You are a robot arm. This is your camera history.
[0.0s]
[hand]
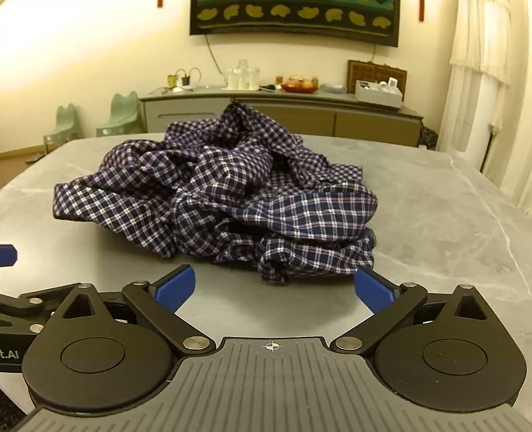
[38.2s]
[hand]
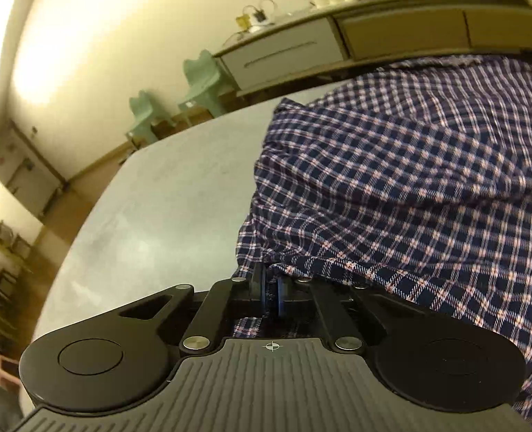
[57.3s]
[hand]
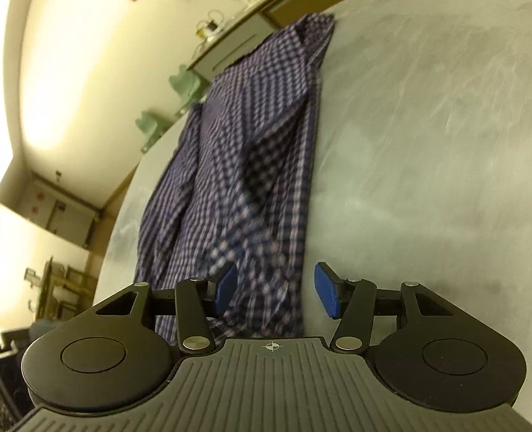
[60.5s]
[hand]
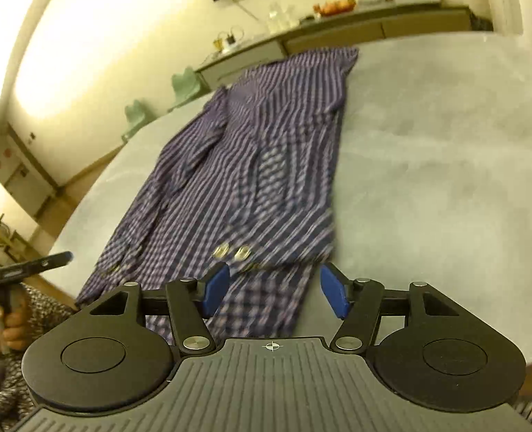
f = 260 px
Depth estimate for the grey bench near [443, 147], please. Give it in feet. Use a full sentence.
The camera is separated from the grey bench near [443, 147] by 0.6 feet.
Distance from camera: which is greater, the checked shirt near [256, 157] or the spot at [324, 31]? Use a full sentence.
For the checked shirt near [256, 157] versus the spot at [324, 31], the deeper object is the spot at [324, 31].
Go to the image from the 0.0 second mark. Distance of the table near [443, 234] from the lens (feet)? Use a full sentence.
The depth of the table near [443, 234] is 1.0 feet.
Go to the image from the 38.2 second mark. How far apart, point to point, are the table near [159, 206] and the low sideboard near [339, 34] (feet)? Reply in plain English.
Straight-line distance, the table near [159, 206] to the low sideboard near [339, 34]: 3.5 feet.
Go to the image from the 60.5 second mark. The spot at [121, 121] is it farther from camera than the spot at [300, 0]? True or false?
true
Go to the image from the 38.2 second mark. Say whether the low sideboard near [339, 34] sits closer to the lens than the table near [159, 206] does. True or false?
false
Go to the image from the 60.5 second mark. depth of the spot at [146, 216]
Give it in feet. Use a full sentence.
The distance between the camera and the spot at [146, 216] comes out to 1.1 feet.
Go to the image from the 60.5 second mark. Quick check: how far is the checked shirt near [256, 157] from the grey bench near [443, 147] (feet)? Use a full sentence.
The distance separating the checked shirt near [256, 157] and the grey bench near [443, 147] is roughly 0.6 feet.
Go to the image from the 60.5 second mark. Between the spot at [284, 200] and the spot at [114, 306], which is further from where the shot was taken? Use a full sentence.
Ranking the spot at [114, 306] and the spot at [284, 200] by depth, the farther comes out as the spot at [284, 200].
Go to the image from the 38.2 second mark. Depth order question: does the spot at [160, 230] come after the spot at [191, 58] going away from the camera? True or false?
false
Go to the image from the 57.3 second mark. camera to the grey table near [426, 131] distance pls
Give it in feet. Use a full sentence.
The estimated depth of the grey table near [426, 131] from the camera is 0.5 feet.
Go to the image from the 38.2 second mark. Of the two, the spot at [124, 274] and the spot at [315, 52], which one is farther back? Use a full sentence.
Between the spot at [315, 52] and the spot at [124, 274], the one that lies farther from the camera is the spot at [315, 52].
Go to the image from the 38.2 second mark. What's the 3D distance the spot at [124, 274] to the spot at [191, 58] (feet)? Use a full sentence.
Taking depth into account, the spot at [124, 274] and the spot at [191, 58] are 5.7 feet apart.
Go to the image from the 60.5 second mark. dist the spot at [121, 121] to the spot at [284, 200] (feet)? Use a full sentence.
A straight line from the spot at [121, 121] to the spot at [284, 200] would be 10.0 feet long.
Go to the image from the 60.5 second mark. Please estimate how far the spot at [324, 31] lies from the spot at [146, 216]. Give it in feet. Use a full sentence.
The distance of the spot at [324, 31] from the spot at [146, 216] is about 4.7 feet.
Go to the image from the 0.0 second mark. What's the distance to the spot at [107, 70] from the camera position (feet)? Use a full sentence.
Relative to the camera, the spot at [107, 70] sits at a depth of 5.3 feet.
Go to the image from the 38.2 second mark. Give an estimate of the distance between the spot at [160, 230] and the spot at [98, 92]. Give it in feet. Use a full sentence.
Measured in 3D, the distance from the spot at [160, 230] to the spot at [98, 92] is 8.7 feet.
